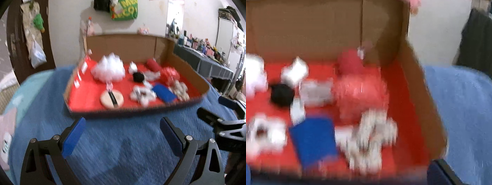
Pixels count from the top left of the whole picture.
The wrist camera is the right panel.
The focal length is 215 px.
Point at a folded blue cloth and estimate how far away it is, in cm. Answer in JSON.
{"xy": [314, 140], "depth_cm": 23.3}
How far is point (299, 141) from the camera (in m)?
0.236
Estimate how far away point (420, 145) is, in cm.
21.0
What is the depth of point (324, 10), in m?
0.346
